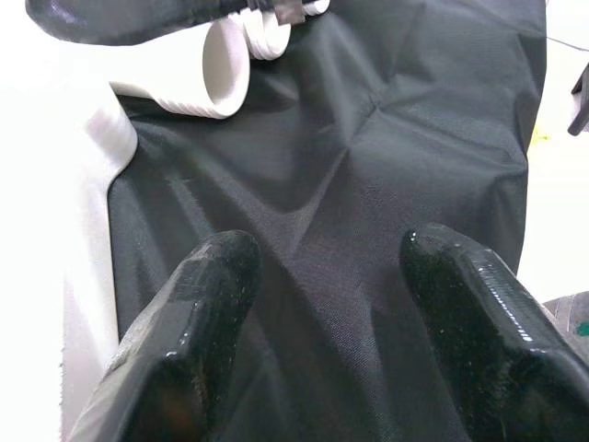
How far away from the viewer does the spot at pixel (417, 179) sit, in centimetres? 15.1
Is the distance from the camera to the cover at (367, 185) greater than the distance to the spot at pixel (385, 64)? no
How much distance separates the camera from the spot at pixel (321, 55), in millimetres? 198
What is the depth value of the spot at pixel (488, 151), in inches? 6.5
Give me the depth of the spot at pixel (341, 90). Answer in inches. 7.3
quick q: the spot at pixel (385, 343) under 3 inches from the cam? no
